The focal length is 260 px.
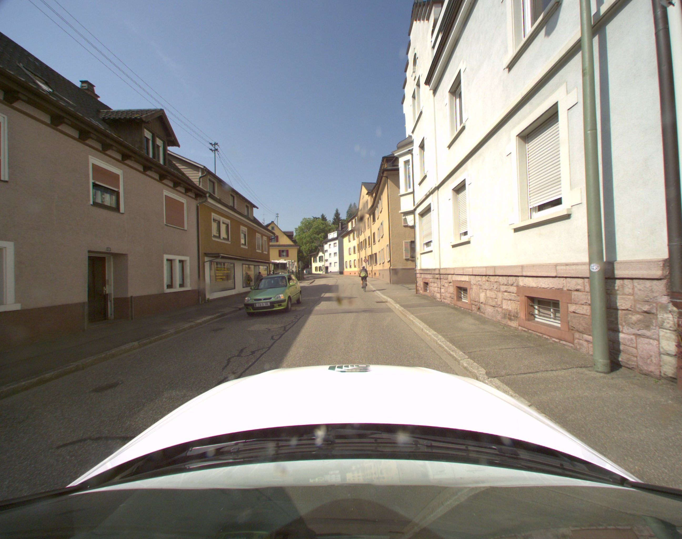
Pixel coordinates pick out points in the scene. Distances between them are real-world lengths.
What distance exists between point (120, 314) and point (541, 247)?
1172cm

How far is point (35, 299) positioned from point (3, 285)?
598 mm

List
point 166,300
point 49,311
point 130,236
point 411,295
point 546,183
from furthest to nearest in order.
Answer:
point 411,295 > point 166,300 > point 130,236 > point 49,311 > point 546,183

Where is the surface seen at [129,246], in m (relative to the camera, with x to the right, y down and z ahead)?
(-7.23, -0.72, 8.53)

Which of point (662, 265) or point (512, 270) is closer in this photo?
point (662, 265)

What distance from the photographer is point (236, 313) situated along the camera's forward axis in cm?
1081

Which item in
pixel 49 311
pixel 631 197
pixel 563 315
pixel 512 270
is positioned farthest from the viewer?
pixel 49 311

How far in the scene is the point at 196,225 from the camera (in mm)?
12548

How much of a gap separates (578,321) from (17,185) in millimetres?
11084

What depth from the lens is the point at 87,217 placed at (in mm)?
7155

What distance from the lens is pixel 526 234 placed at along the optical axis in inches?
194

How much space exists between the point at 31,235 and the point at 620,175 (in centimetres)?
1095

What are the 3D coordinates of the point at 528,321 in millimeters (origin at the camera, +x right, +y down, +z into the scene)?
(3560, 1022, 4968)

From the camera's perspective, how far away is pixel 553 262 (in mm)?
4297

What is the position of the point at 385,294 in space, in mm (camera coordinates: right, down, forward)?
(2260, 1495, 14533)

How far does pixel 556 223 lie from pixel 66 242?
1093 cm

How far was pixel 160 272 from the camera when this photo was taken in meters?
9.96

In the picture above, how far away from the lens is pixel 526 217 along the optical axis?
5.12 m

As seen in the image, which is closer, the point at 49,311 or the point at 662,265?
the point at 662,265

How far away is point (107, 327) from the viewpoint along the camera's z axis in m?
7.51

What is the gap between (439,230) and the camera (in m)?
9.87

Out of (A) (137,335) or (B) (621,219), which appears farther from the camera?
(A) (137,335)

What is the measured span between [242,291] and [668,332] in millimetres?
18788
